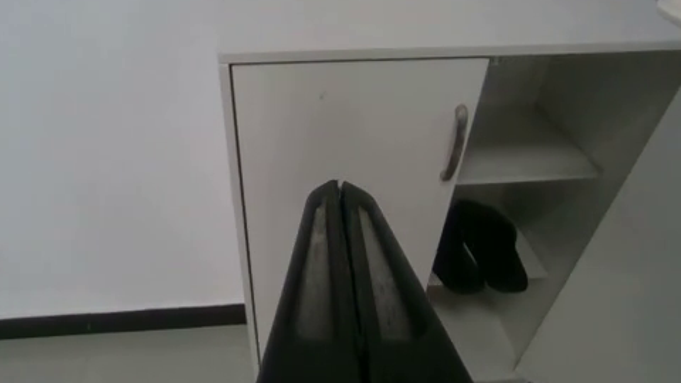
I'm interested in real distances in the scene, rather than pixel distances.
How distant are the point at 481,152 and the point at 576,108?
0.527 ft

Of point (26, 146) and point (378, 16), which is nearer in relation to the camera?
point (378, 16)

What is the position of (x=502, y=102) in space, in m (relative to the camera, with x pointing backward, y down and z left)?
(-0.759, -0.138, -0.252)

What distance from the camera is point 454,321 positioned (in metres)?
0.879

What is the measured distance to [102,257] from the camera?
32.07 inches

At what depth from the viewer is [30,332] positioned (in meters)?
0.894

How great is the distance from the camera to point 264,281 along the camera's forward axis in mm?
530

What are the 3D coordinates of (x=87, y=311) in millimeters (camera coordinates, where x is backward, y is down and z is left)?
(-893, 244, 518)

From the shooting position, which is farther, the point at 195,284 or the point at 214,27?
the point at 195,284

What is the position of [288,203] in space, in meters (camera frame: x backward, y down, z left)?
(-0.465, 0.012, 0.053)

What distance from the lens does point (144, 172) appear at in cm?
72.1

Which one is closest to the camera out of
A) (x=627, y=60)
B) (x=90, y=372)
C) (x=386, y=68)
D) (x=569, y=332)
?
(x=386, y=68)

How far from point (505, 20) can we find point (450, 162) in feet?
0.466

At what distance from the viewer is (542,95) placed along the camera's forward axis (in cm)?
75.0

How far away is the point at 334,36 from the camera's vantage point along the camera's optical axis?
40.5 centimetres

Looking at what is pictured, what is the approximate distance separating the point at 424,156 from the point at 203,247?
519 millimetres

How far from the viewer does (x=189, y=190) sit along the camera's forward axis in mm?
755

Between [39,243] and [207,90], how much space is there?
17.05 inches

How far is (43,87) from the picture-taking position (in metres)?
0.618

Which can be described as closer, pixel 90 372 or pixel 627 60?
pixel 627 60

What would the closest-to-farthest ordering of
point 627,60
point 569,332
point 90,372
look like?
point 627,60 < point 569,332 < point 90,372

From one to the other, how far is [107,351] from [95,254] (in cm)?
23.8

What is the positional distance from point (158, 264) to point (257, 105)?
56.9 cm
